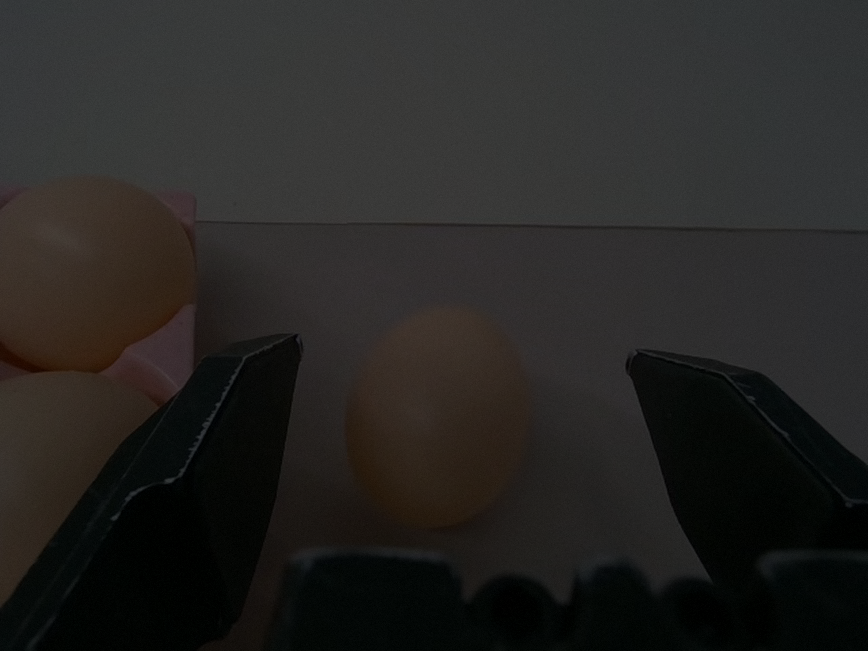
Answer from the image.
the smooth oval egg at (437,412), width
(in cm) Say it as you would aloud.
four centimetres
